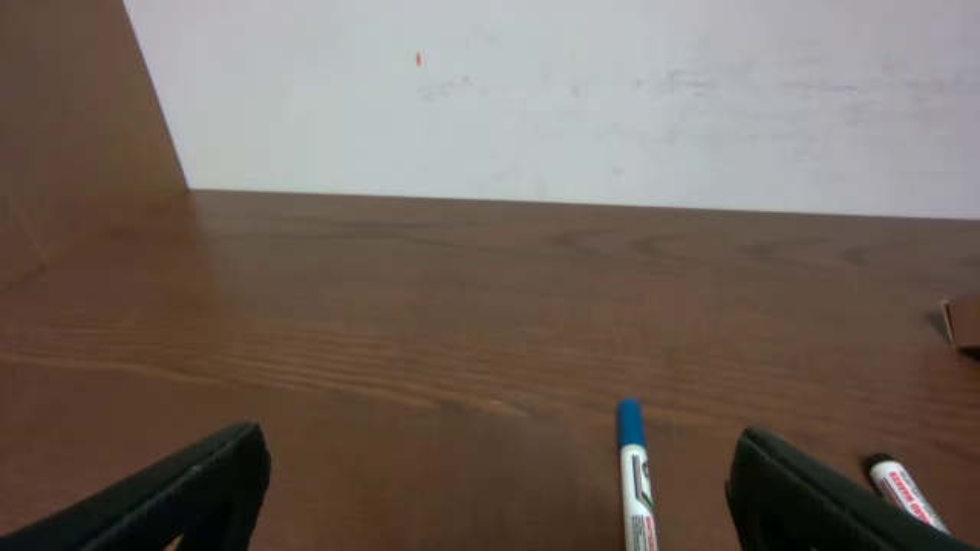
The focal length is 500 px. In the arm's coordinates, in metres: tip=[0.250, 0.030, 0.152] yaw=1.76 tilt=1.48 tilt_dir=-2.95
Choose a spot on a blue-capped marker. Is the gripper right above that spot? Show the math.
Blue-capped marker: at (634, 469)
Spot straight below the gripper: below the image
Error right in the image ≈ 0.072 m
Error up in the image ≈ 0.109 m
Image right, in the arm's axes = (cos(yaw), sin(yaw)) = (cos(1.76), sin(1.76)) = (-0.188, 0.982)
Image up, in the arm's axes = (-sin(yaw), cos(yaw)) = (-0.982, -0.188)
Move = error right · image right + error up · image up = 0.072 · (-0.188, 0.982) + 0.109 · (-0.982, -0.188) = (-0.121, 0.050) m
New position = tip + move = (0.250, 0.030) + (-0.121, 0.050) = (0.129, 0.080) m
Length of the move = √((-0.121)² + 0.050²) = 0.131 m
Lined up (within 0.02 m)? 0.131 ≥ 0.02, so no
